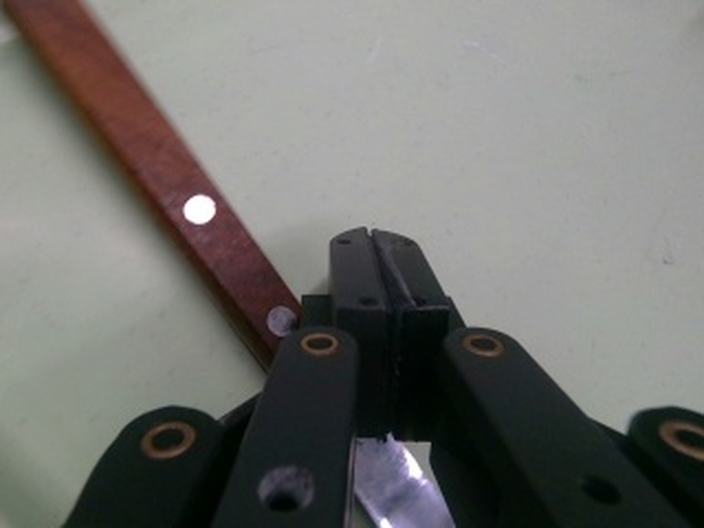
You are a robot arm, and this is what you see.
**Find the depth of pixel (20,350). Answer in a sentence.**
The camera is 8.4cm from pixel (20,350).

**Estimate the depth separation of pixel (394,86) relative to pixel (9,416). Tell me briefly.**
Approximately 6.3cm.

**How far from the camera would you say pixel (97,27) is? Tell me briefly.**
10.6cm or so.

**I'm wondering how far pixel (559,251) is from pixel (23,172). Tell me briefly.**
Close to 14.0cm.

**Measure how far pixel (551,251) and pixel (97,27) are from each other. Tell me briefly.**
Looks like 13.3cm.

**Of pixel (23,172) and pixel (559,251), which is a longer way from the camera? Answer in a sentence.**
The more distant is pixel (559,251).

**Where along the depth axis is pixel (551,251), counting from the camera? Answer in a sentence.**
That's 14.4cm.

